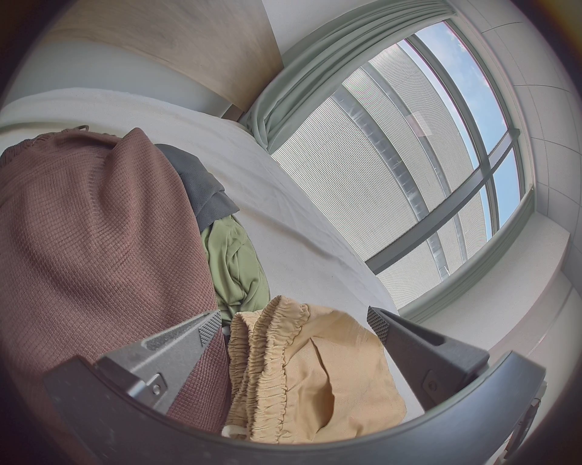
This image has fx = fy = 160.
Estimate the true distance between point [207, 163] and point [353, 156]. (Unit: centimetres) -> 103.4 cm or so.
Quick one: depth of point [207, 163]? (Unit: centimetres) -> 29.1 cm or so.
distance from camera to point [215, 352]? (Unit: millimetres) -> Estimated at 89 mm.
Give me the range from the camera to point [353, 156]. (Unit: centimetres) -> Approximately 101.0 cm.
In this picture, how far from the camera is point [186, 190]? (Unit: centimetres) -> That's 14.3 cm.
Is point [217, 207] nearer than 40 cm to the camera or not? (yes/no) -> Yes
